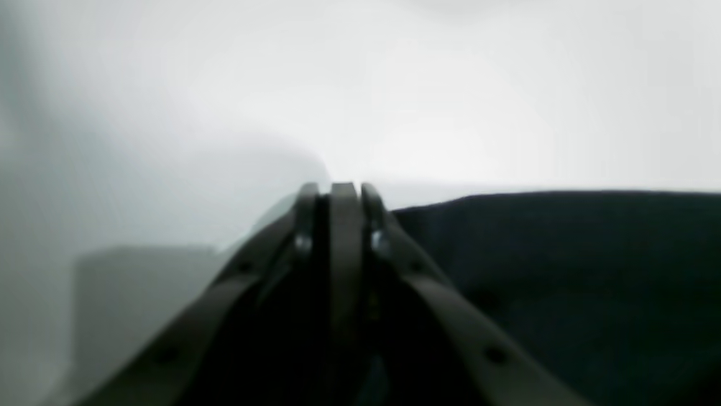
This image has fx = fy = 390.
How far is the black T-shirt at (584,273) from me, looking through this camera, in cm?
13.1
How far is the spot at (47,181) from me, looking through this camera, in cm?
12.5
How far is the white bench at (369,56) from me, looking through this camera, in cm?
13.5
How far is the spot at (176,142) from me, looking through this camera, in cm?
12.7
How far is the spot at (399,38) from me, looking through this camera, in cm?
13.5
How far is the spot at (423,41) from me, looking through this camera, in cm?
13.6
